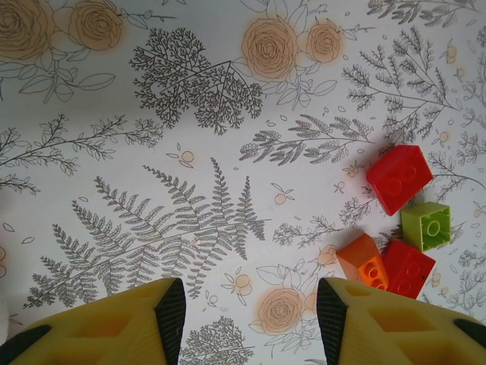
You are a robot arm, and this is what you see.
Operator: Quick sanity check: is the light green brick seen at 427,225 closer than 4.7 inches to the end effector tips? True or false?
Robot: false
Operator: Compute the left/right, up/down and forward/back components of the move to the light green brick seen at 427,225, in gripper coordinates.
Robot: right 5.7 inches, down 2.5 inches, forward 5.1 inches
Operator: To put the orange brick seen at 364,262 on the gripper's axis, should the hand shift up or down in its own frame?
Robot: down
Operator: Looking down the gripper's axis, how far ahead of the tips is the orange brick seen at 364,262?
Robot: 3.9 inches
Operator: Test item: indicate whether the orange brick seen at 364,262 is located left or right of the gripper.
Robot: right
